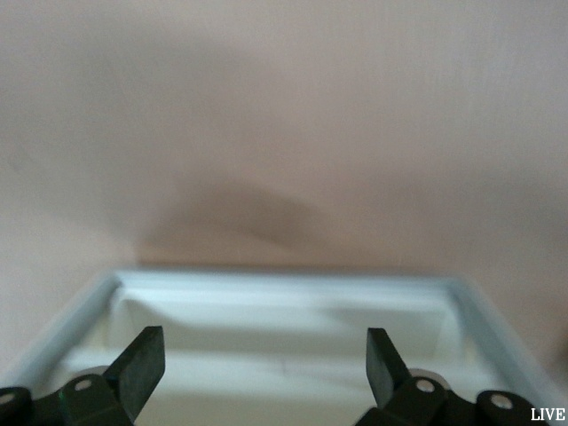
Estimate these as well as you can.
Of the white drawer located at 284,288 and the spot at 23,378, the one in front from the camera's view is the spot at 23,378.
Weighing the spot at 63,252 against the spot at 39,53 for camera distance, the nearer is the spot at 39,53.
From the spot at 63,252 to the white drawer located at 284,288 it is 7.3 inches.
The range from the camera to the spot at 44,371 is 7.8 inches.
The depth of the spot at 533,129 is 8.6 inches.
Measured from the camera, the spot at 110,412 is 3.4 inches away.
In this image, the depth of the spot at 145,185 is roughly 9.9 inches.
